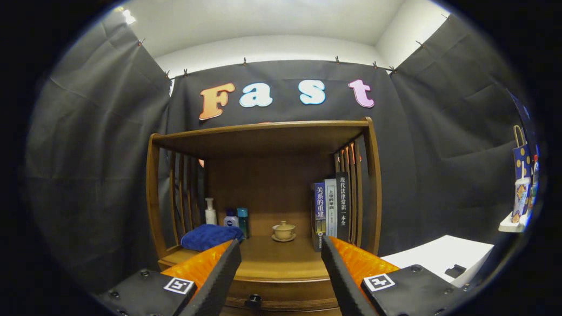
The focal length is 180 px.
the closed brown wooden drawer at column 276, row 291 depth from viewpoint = 0.295 meters
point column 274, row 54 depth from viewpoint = 1.377 meters
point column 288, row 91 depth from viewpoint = 1.201 meters
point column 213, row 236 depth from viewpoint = 0.488 meters
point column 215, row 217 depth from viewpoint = 0.680 meters
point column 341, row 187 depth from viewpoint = 0.506 meters
